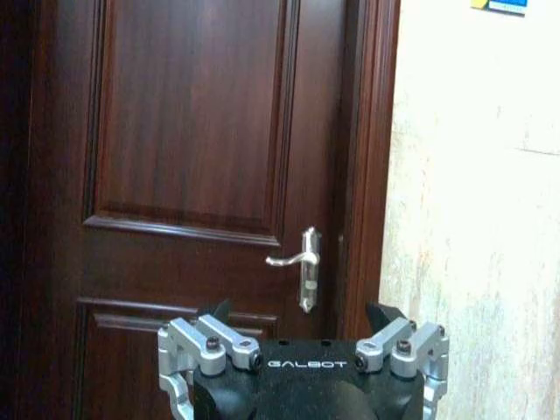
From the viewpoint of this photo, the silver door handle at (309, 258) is 614 millimeters away.
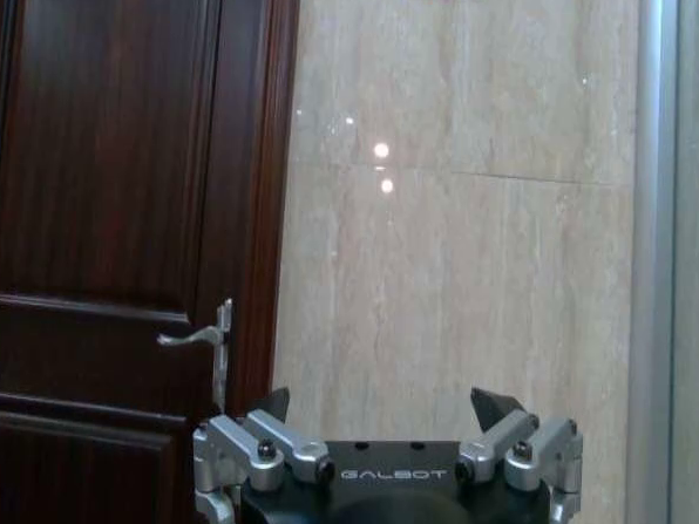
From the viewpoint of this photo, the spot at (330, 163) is 573 millimeters away.
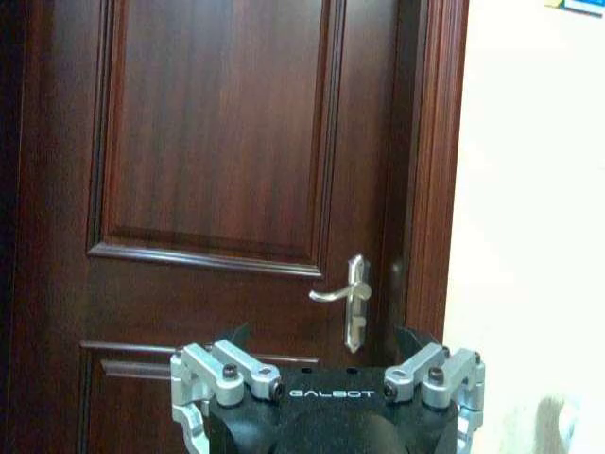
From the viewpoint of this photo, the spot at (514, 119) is 543 millimeters away.
